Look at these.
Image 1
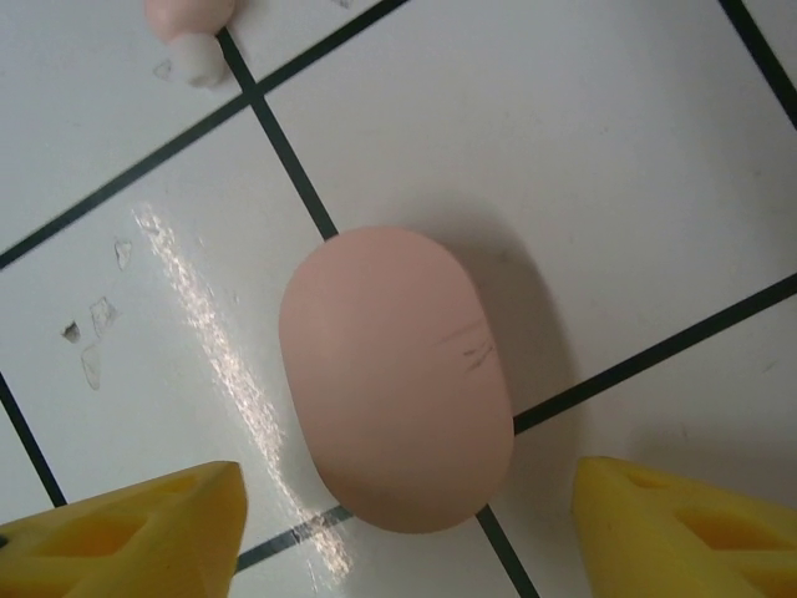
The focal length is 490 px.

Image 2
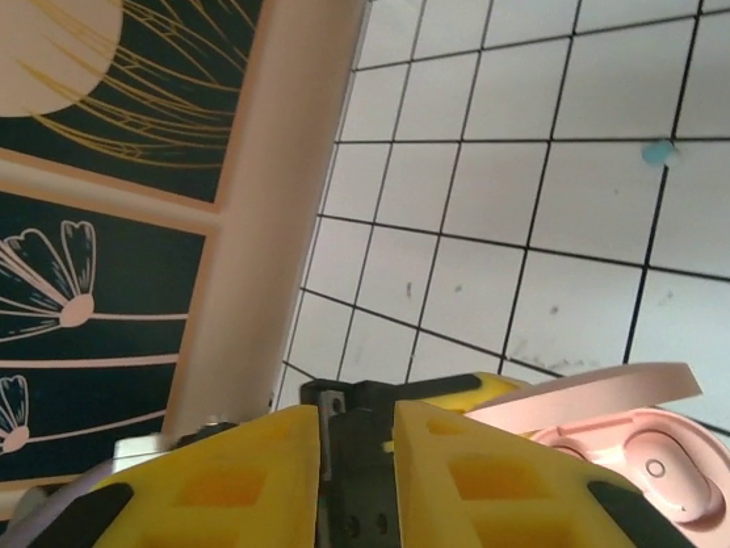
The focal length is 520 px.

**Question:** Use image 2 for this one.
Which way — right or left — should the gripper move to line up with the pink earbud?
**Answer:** Right

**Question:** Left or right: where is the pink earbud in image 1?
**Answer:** Left

